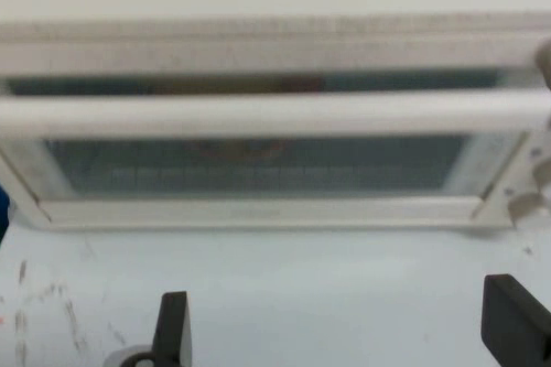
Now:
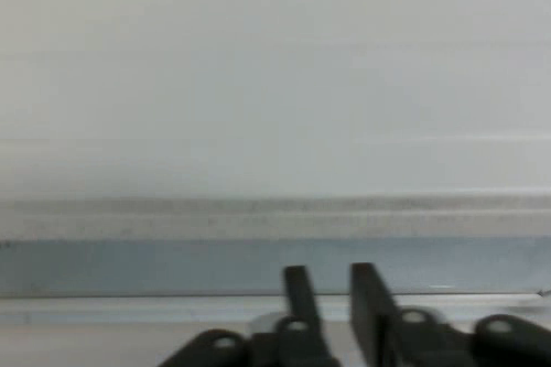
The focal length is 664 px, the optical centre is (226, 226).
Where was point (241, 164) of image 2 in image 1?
[250, 10]
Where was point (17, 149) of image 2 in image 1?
[113, 5]
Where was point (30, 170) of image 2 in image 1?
[121, 16]
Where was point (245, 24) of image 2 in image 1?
out of view
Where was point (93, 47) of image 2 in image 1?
out of view
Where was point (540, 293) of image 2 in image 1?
[487, 198]
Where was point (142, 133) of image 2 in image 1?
out of view
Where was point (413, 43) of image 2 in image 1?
out of view
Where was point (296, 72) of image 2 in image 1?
out of view
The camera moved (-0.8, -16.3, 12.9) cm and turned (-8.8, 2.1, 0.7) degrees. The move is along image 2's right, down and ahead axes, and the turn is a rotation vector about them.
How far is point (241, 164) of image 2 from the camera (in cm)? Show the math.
In image 1: (250, 10)
Lens distortion: small
Without the rotation = (250, 10) rotated by (8.8, -2.1, -0.7) degrees = (223, -110)
Shift in y = -110 − 164 = -274 px
Pixels from centre = -110 − 226 = -336 px
Depth = (focal length × move down − pixels from centre × move ahead) ÷ shift = (664 × (-16.3) − (-336) × 12.9) ÷ (-274) = (-10823.2 − (-4334.4)) ÷ (-274) = -6488.8 ÷ (-274) = 23.7 cm
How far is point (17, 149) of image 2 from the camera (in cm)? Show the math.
In image 1: (113, 5)
Lens distortion: small
Without the rotation = (113, 5) rotated by (8.8, -2.1, -0.7) degrees = (76, -116)
Shift in y = -116 − 149 = -265 px
Pixels from centre = -116 − 226 = -342 px
Depth = (focal length × move down − pixels from centre × move ahead) ÷ shift = (664 × (-16.3) − (-342) × 12.9) ÷ (-265) = (-10823.2 − (-4411.8)) ÷ (-265) = -6411.4 ÷ (-265) = 24.2 cm
